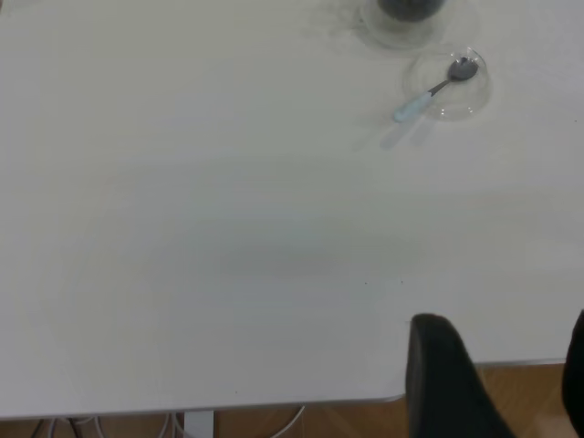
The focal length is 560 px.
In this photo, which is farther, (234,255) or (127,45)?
(127,45)

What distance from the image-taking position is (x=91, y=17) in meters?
0.612

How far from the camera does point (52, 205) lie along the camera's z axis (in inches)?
20.33

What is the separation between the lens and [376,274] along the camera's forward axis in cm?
49.0

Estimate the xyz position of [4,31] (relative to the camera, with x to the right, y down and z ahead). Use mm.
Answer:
(-314, -208, 603)

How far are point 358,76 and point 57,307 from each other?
0.363 metres

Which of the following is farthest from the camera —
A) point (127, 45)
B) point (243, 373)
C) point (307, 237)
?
point (127, 45)

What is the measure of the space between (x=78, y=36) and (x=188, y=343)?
35.8 centimetres

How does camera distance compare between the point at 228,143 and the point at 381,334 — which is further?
the point at 228,143

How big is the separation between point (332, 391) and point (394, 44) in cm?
36.7

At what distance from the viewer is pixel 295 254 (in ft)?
1.634

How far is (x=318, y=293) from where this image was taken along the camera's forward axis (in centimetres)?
48.3

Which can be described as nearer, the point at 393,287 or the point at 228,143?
the point at 393,287

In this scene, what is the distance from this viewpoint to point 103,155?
1.770ft

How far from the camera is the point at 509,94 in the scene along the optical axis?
1.871ft

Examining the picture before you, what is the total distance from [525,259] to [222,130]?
1.007ft

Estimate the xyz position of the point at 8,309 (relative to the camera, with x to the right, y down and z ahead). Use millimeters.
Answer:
(-244, 71, 476)

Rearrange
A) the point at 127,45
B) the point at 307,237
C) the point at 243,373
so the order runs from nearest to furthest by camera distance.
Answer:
the point at 243,373 < the point at 307,237 < the point at 127,45

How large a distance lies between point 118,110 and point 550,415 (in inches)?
38.27

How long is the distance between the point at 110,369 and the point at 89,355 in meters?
0.022

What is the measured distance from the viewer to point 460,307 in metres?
0.478

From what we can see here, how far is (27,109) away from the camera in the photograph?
56.0 cm

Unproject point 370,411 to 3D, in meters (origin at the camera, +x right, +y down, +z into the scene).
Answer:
(0.146, 0.374, 1.129)
